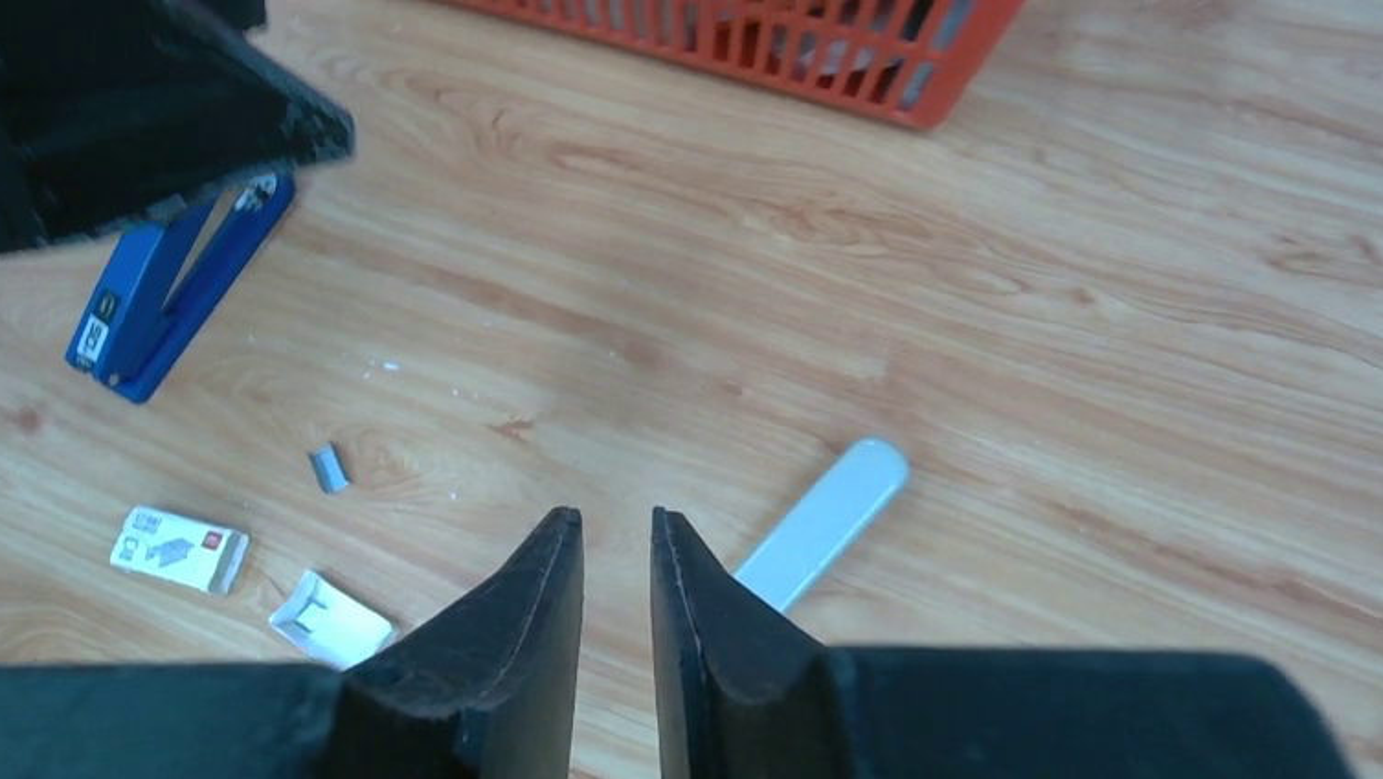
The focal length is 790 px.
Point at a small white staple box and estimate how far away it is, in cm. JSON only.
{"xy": [179, 550], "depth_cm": 37.0}
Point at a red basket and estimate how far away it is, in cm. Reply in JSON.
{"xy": [875, 56], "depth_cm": 37.8}
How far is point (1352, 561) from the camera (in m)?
0.349
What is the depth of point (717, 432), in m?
0.387
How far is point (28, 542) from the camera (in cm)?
39.6
